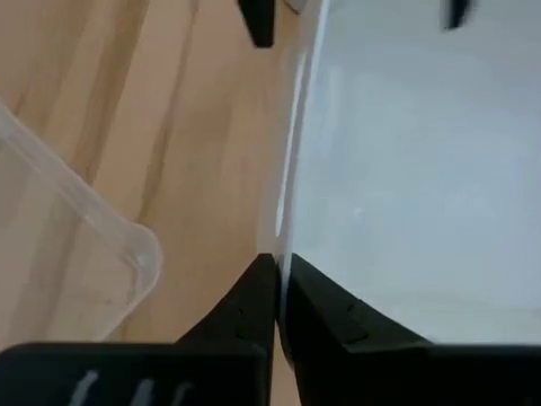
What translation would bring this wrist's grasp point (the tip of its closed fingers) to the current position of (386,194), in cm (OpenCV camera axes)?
(5.3, -2.3, 6.9)

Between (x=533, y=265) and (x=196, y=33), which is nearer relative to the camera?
(x=533, y=265)

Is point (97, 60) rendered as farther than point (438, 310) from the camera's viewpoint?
Yes

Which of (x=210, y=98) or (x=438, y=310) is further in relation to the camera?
(x=210, y=98)

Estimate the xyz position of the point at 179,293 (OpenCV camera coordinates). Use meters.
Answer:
(-0.065, 0.064, 0.255)

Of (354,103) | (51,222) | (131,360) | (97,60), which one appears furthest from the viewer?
(97,60)

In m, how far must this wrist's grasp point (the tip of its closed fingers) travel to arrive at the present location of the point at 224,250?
0.17

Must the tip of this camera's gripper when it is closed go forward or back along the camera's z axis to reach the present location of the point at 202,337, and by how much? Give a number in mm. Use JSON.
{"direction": "back", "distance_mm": 50}

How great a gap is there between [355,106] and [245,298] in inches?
4.99

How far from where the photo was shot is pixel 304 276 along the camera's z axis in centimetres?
8.9

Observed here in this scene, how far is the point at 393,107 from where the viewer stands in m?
0.18

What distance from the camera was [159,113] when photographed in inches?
11.91

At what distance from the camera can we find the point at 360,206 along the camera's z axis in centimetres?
17.5

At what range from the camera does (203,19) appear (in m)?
0.35

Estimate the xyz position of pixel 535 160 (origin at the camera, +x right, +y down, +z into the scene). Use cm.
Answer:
(13.1, -2.1, 19.3)

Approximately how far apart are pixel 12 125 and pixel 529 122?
0.33 metres

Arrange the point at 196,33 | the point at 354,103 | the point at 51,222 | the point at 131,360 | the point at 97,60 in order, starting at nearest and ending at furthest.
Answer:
the point at 131,360, the point at 354,103, the point at 51,222, the point at 97,60, the point at 196,33

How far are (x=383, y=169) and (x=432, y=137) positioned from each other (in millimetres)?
30

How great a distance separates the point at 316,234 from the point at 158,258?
0.14 meters

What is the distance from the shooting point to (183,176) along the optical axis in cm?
28.8

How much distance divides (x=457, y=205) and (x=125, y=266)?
0.21 m

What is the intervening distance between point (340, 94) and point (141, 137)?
181mm

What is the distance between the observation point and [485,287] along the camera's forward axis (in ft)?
0.62

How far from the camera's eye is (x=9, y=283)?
0.23 metres

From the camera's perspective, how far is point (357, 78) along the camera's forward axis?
0.17 metres

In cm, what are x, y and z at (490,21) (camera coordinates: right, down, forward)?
(10.7, -8.8, 18.8)

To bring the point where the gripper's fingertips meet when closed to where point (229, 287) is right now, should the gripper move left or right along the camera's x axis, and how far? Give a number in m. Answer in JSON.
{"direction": "left", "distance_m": 0.031}
